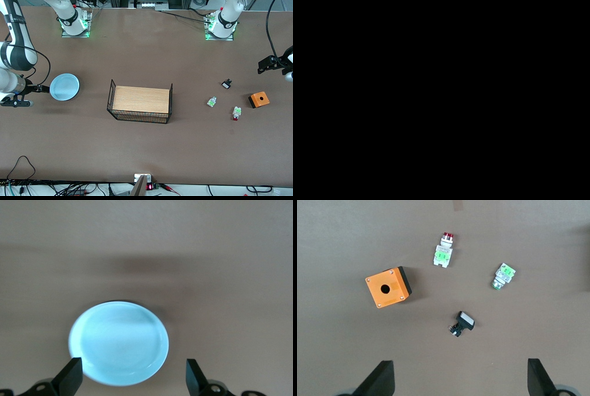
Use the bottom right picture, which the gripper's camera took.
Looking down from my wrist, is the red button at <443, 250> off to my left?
Yes
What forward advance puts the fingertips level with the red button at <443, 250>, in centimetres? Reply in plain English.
Along where the gripper points, the separation between its tips and the red button at <443, 250> is 39.2 cm.
